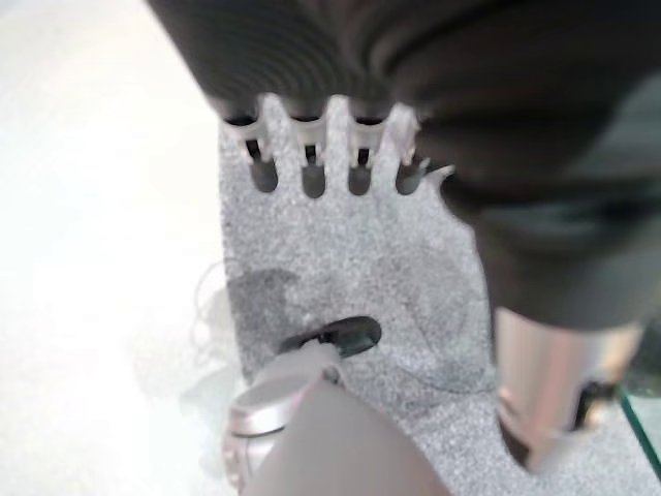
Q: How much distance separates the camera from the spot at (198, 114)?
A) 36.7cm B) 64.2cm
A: B
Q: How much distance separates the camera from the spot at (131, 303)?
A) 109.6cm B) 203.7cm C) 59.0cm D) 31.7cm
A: C
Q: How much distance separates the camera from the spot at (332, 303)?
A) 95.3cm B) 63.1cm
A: B
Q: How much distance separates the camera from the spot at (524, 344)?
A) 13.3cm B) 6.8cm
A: B
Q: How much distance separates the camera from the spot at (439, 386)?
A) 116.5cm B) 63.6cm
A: B
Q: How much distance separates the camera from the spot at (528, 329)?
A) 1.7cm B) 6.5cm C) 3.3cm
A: B
